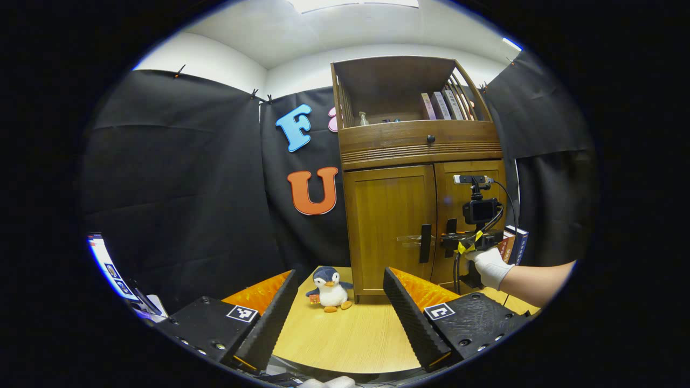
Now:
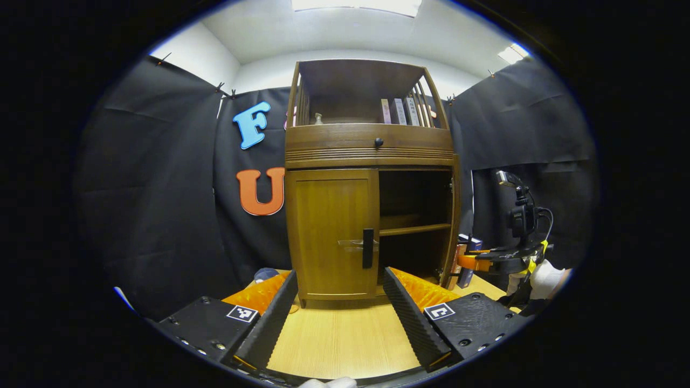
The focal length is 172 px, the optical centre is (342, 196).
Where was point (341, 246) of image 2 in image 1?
[399, 242]
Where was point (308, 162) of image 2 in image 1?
[365, 162]
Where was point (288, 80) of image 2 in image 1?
[322, 81]
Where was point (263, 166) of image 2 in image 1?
[313, 167]
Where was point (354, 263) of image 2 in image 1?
[411, 258]
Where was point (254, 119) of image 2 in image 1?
[297, 122]
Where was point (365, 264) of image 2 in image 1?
[422, 258]
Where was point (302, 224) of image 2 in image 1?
[362, 222]
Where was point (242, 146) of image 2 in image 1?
[290, 149]
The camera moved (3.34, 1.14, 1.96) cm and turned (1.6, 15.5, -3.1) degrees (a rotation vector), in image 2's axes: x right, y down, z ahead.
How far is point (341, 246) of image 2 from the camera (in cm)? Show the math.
Same point in image 1: (399, 242)
Lens distortion: too large to triangulate
Depth ~ 48.5 cm
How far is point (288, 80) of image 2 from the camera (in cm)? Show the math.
Same point in image 1: (322, 81)
Lens distortion: too large to triangulate
Depth ~ 90.2 cm
